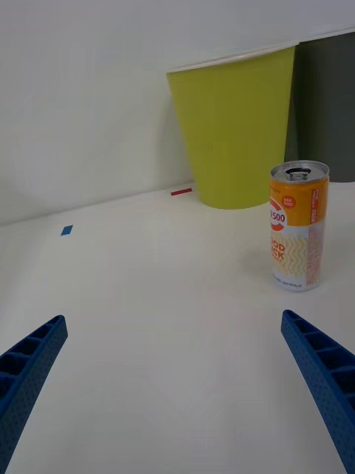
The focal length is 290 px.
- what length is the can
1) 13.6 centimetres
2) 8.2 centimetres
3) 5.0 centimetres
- 1
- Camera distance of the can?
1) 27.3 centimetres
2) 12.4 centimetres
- 1
